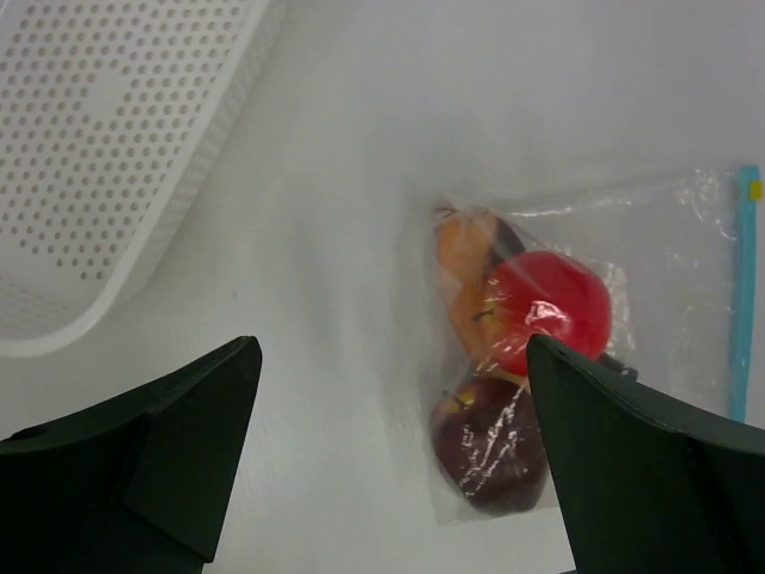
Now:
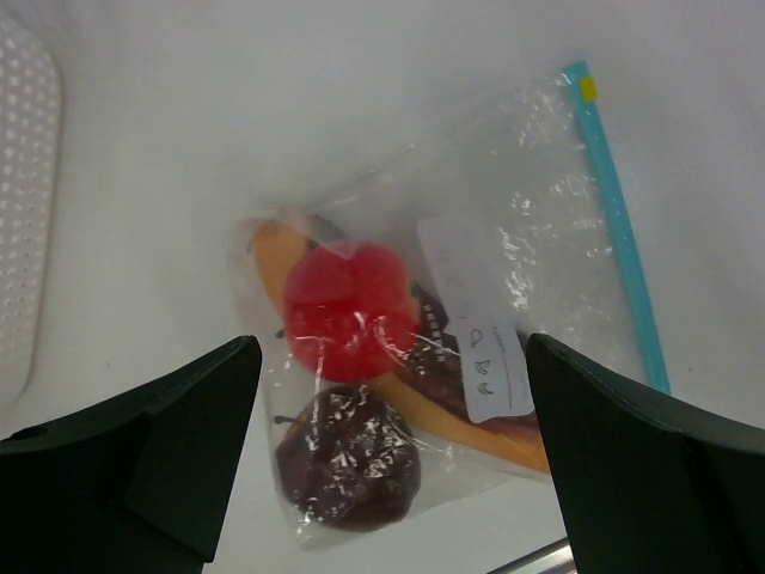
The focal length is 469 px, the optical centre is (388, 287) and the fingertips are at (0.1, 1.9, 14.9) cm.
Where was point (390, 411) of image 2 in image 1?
[532, 405]
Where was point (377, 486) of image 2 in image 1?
[506, 470]
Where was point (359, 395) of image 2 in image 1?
[519, 386]
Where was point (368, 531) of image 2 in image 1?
[498, 514]
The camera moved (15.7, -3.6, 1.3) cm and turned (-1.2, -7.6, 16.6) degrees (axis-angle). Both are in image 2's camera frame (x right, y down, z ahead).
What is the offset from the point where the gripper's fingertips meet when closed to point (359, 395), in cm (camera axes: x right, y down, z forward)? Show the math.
In image 1: (519, 386)
Lens distortion: small
With the camera's turn undone = (519, 386) rotated by (1.2, 7.6, -16.6) degrees = (611, 328)
Disparity in x = 611 - 359 = 252 px
Pixels from centre = 611 - 388 = 223 px
Depth = (focal length * move right - pixels from centre * move ahead) / disparity = (469 * 15.7 - 223 * 1.3) / 252 = (7363.3 - 289.9) / 252 = 7073.4 / 252 = 28.1 cm
Right of the camera = (x - centre x) * depth / focal length = (359 - 388) * 28.1 / 469 = -1.7 cm
Down from the camera = (y - centre y) * depth / focal length = (395 - 287) * 28.1 / 469 = 6.5 cm
From the fingertips = (right, down, depth) - fingertips = (-1.7, 6.5, 28.1) - (0.1, 1.9, 14.9) = (-1.8, 4.6, 13.2) cm
Would closing now pinch that exact spot? no
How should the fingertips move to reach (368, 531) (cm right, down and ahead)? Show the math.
In image 1: (498, 514)
Lens distortion: small
With the camera's turn undone = (498, 514) rotated by (1.2, 7.6, -16.6) degrees = (627, 462)
Disparity in x = 627 - 368 = 259 px
Pixels from centre = 627 - 388 = 239 px
Depth = (focal length * move right - pixels from centre * move ahead) / disparity = (469 * 15.7 - 239 * 1.3) / 259 = (7363.3 - 310.7) / 259 = 7052.6 / 259 = 27.2 cm
Right of the camera: about -1.2 cm
Down from the camera: about 14.3 cm
From the fingertips = (right, down, depth) - fingertips = (-1.2, 14.3, 27.2) - (0.1, 1.9, 14.9) = (-1.3, 12.4, 12.3) cm
Would closing now pinch that exact spot? no
